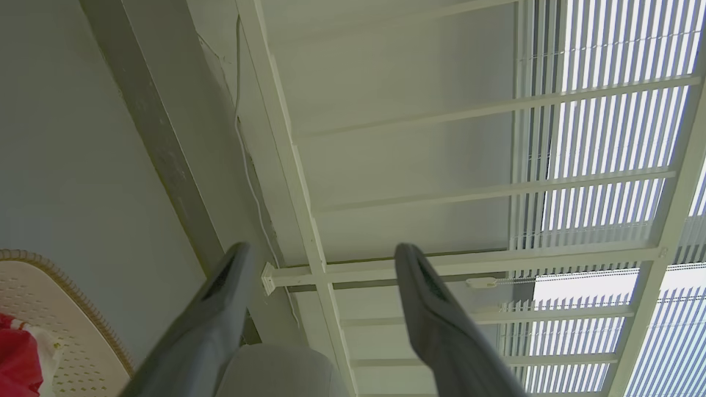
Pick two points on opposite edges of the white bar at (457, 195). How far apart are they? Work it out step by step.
True size ≈ 80.1 cm
Edge pixels: (314, 212), (675, 170)
Size in pixels = √((675 − 314)² + (212 − 170)²) = 363 px
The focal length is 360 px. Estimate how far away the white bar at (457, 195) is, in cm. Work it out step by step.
Distance = focal length × true size ÷ size in pixels = 360 × 80.1 ÷ 363 = 79.4 cm
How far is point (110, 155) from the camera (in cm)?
62.4
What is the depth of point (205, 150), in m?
0.790
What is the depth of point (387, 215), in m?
1.107
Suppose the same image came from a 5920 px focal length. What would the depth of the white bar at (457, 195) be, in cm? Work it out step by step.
Distance = focal length × true size ÷ size in pixels = 5920 × 80.1 ÷ 363 = 1306.3 cm
